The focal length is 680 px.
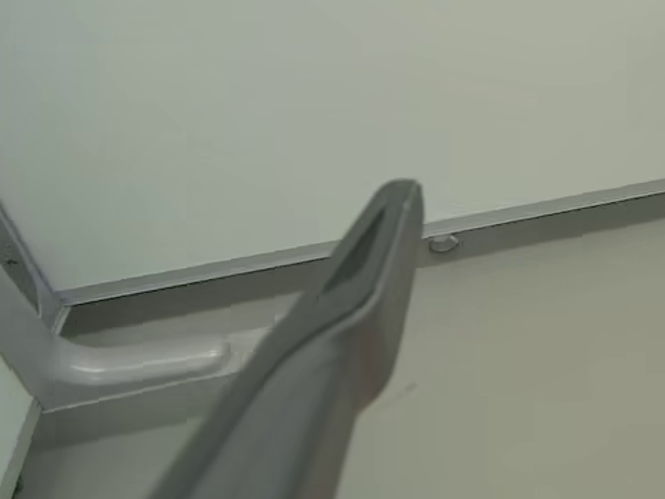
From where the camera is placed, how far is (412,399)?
2.011 ft

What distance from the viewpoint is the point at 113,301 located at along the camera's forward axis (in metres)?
0.73

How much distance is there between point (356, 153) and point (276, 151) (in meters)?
0.07

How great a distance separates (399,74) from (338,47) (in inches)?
2.17

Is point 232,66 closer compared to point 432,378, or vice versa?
point 232,66

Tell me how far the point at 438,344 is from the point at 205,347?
7.97 inches

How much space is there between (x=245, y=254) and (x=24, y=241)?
174 millimetres

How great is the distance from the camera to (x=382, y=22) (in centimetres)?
54.0

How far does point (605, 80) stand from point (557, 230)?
0.20 m

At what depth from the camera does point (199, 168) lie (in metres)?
0.62

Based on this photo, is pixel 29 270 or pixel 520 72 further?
pixel 29 270

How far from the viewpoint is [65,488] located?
62.6 centimetres

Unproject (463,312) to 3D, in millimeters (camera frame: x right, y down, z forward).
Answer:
(128, 64, 674)

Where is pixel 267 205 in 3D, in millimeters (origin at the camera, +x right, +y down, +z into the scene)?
(-55, -40, 647)

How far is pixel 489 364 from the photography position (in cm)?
61.9

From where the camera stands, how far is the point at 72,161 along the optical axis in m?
0.61

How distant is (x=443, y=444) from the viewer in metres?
0.57

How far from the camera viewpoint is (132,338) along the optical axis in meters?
0.71

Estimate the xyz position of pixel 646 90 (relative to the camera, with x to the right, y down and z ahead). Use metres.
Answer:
(0.294, -0.151, 0.588)

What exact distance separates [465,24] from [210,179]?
0.26 meters
